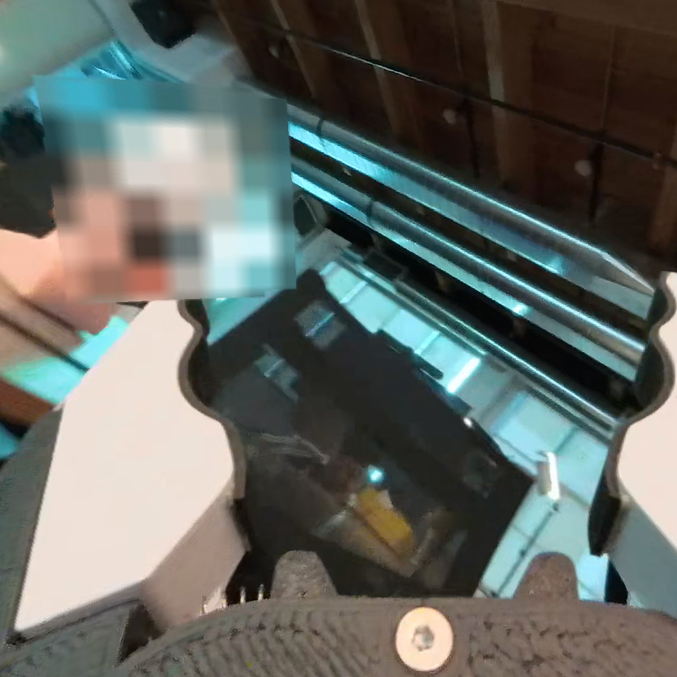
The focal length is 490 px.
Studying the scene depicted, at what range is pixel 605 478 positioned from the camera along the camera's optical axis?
0.067m

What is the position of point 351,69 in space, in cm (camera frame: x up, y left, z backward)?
(258.6, -16.5, -450.1)

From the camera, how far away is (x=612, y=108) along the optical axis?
2.716 meters

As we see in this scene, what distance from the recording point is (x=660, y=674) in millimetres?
45

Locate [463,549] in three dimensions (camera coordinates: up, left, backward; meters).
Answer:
(-0.267, -0.167, -0.626)

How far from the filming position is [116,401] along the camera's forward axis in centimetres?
9.5

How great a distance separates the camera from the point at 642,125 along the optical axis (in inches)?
103.91

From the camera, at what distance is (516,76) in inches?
115.36

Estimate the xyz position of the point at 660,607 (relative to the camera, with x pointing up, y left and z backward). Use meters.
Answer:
(-0.036, -0.043, -0.061)

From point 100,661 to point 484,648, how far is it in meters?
0.041

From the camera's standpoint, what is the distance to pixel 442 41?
3.422 m

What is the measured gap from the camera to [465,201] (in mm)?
3720

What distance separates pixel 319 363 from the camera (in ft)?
2.074
